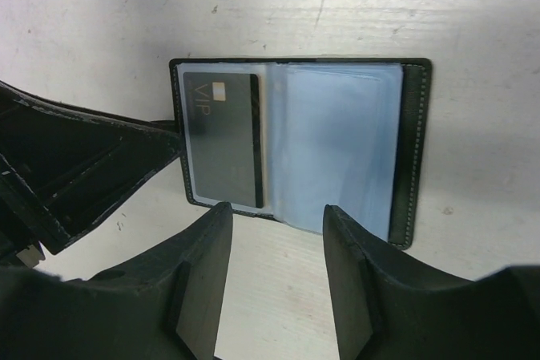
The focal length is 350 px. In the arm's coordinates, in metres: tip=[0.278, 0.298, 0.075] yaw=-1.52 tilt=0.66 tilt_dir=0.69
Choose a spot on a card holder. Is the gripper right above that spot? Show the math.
Card holder: at (304, 127)
Going straight down, the gripper lands at: (319, 168)
Offset right in the picture ≈ -0.010 m
Offset up in the picture ≈ 0.022 m
Picture right, in the arm's axes = (cos(yaw), sin(yaw)) = (cos(-1.52), sin(-1.52)) = (0.051, -0.999)
Picture up, in the arm's axes = (-sin(yaw), cos(yaw)) = (0.999, 0.051)
Move = offset right × picture right + offset up × picture up = -0.010 × (0.051, -0.999) + 0.022 × (0.999, 0.051) = (0.021, 0.011) m
Goal = tip + move = (0.278, 0.298) + (0.021, 0.011) = (0.299, 0.309) m
Distance to move = √(0.021² + 0.011²) = 0.024 m
Lined up (within 0.02 m)? 0.024 ≥ 0.02, so no
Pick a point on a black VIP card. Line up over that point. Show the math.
Black VIP card: at (221, 93)
Going straight down, the gripper lands at: (319, 168)
Offset right in the picture ≈ -0.064 m
Offset up in the picture ≈ 0.037 m
Picture right, in the arm's axes = (cos(yaw), sin(yaw)) = (cos(-1.52), sin(-1.52)) = (0.051, -0.999)
Picture up, in the arm's axes = (-sin(yaw), cos(yaw)) = (0.999, 0.051)
Move = offset right × picture right + offset up × picture up = -0.064 × (0.051, -0.999) + 0.037 × (0.999, 0.051) = (0.034, 0.066) m
Goal = tip + move = (0.278, 0.298) + (0.034, 0.066) = (0.312, 0.364) m
Distance to move = √(0.034² + 0.066²) = 0.074 m
Already lined up (within 0.02 m)? 0.074 ≥ 0.02, so no
